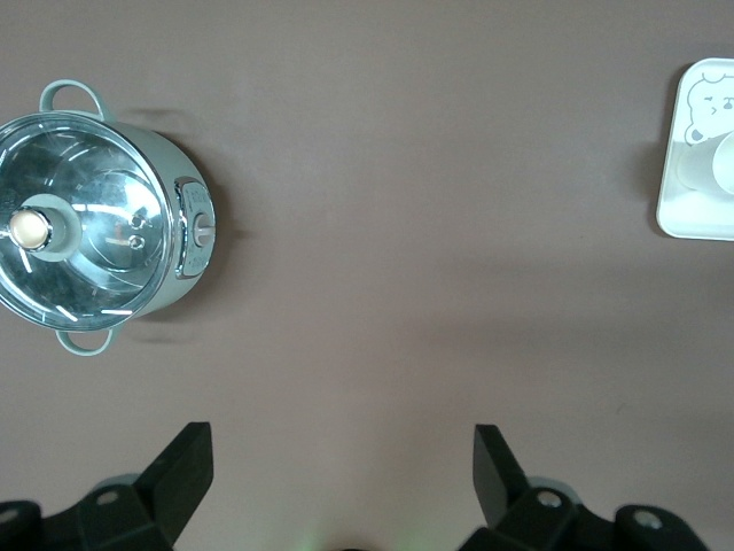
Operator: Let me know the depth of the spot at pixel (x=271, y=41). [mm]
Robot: 570 mm
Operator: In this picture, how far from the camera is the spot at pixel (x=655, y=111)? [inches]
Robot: 22.3 in
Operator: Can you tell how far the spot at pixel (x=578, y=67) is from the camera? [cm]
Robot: 56.1 cm
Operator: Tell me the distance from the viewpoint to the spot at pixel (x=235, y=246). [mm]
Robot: 617 mm
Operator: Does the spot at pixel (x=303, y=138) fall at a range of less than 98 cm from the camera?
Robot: Yes
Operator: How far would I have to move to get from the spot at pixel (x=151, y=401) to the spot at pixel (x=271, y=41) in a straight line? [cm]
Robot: 53.5 cm
